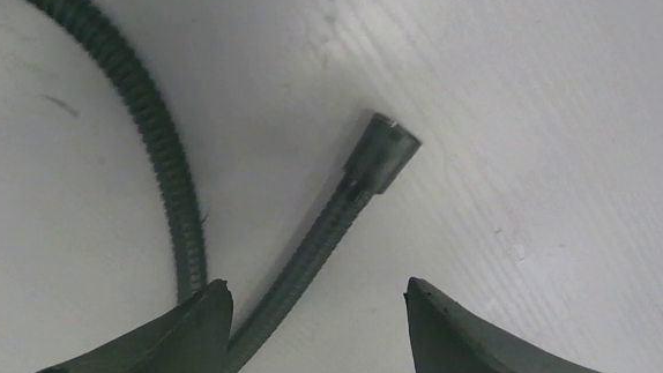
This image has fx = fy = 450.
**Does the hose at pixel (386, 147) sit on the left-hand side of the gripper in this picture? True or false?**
False

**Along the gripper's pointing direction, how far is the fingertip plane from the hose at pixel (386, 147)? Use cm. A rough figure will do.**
5 cm

